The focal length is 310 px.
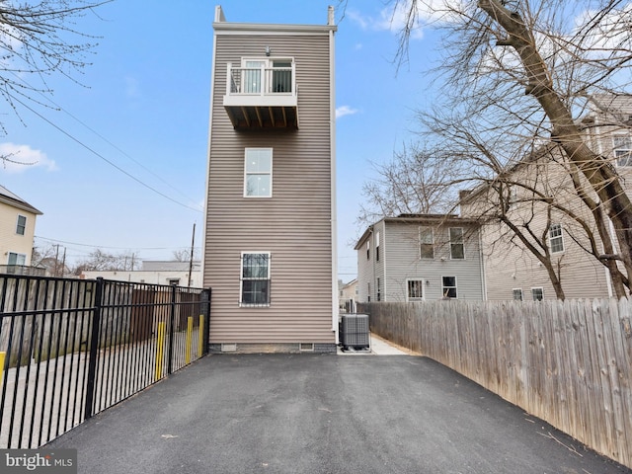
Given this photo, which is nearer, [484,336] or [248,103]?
[484,336]

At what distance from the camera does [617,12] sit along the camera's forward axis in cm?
330

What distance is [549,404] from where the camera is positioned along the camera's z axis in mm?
3588

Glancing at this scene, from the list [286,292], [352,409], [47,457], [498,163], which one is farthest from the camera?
[286,292]

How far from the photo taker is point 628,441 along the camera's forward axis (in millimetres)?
2670

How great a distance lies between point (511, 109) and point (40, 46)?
6431 mm

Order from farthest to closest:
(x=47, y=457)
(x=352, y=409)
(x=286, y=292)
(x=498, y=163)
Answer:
(x=286, y=292), (x=498, y=163), (x=352, y=409), (x=47, y=457)

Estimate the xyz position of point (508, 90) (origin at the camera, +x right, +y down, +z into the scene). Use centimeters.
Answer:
(320, -244, 523)

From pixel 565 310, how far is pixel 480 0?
505 centimetres

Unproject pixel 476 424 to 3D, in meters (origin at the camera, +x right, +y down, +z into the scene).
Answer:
(1.84, 2.15, 3.61)

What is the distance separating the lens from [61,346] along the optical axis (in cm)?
711

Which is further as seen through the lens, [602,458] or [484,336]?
[484,336]

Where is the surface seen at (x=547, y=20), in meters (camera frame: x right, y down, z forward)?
(3.20, -3.00, 4.35)

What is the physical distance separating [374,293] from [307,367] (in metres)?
10.6

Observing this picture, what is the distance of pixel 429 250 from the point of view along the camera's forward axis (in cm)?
1397

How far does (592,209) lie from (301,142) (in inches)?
253

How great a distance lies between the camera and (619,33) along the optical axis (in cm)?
321

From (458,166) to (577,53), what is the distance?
14.1 ft

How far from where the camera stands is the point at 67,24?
3141 mm

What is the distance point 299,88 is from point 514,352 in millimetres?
8018

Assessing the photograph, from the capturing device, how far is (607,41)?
335 centimetres

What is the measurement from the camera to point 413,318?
8836mm

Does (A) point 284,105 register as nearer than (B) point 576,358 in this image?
No
